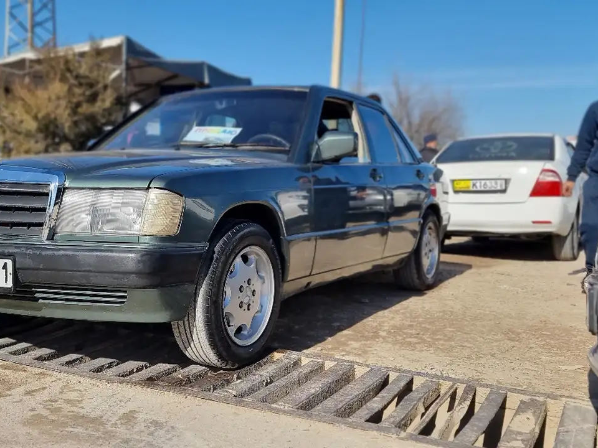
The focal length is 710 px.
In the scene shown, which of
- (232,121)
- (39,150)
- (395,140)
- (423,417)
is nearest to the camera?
(423,417)

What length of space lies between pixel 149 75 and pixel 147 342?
36.2ft

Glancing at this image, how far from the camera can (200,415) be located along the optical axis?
104 inches

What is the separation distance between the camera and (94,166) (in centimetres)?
306

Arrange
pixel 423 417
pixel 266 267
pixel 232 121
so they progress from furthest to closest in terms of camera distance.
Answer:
1. pixel 232 121
2. pixel 266 267
3. pixel 423 417

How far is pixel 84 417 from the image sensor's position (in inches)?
103

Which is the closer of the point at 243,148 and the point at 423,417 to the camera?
the point at 423,417

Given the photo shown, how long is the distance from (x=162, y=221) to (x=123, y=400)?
0.74m

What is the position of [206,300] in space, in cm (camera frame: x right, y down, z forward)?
(-39, 33, 297)

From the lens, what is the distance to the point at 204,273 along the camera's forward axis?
2959 mm

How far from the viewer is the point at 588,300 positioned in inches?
102

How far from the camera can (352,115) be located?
15.9 ft

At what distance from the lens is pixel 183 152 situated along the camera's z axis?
3.77 metres

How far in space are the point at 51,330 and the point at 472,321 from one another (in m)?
2.60

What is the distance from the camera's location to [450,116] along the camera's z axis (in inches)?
1440

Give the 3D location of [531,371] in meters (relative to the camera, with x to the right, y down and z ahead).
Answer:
(1.11, 0.71, 3.54)

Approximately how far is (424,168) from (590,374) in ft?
8.65

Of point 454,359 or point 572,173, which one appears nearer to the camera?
point 454,359

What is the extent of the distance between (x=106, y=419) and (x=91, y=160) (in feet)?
4.15

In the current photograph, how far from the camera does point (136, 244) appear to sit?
276cm

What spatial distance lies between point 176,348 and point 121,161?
3.71 ft

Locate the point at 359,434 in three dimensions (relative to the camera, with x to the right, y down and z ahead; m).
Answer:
(0.21, 0.74, 2.52)

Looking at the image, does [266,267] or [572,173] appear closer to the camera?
[266,267]
